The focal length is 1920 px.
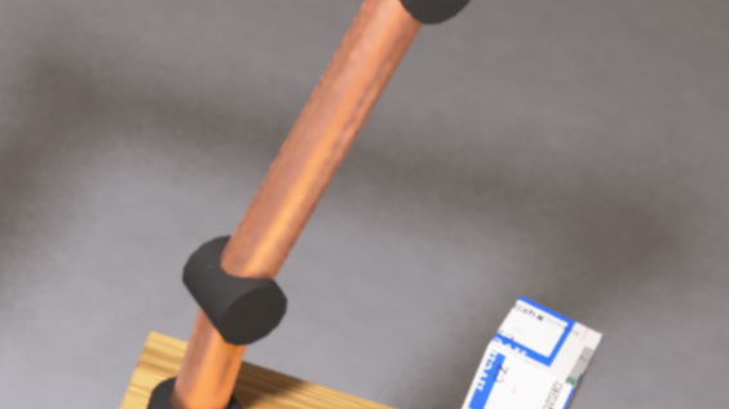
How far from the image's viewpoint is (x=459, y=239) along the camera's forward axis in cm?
293.2

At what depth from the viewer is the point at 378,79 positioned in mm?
1279

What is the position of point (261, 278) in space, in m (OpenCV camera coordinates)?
(-0.072, 0.052, 1.342)

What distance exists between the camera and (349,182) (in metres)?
2.974

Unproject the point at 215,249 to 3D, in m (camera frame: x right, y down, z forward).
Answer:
(-0.106, 0.032, 1.359)

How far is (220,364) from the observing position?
137.8 cm

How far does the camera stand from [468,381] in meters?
2.642

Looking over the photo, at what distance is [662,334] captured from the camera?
9.444 ft

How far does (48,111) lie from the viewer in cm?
289.0

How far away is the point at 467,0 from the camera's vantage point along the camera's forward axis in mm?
1263

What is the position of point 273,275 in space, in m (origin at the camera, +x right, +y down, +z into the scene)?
(-0.064, 0.050, 1.348)

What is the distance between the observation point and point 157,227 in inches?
107.30

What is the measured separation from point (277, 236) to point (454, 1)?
0.208 metres
